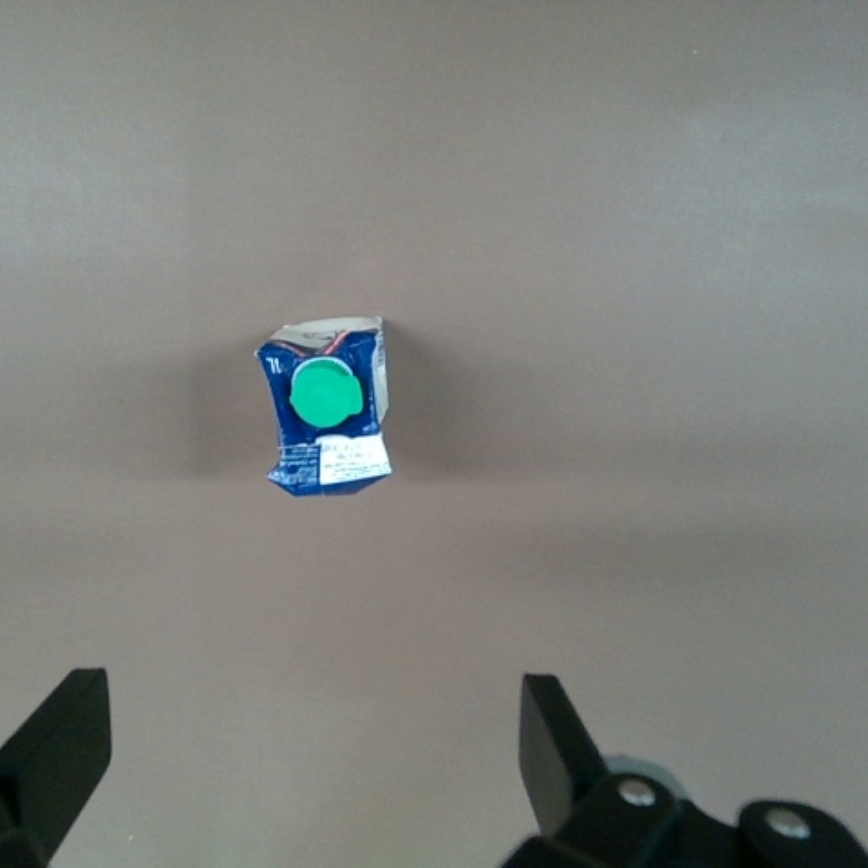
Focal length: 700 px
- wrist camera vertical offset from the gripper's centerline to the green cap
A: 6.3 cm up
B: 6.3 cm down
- A
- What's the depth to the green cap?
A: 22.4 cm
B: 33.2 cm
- B
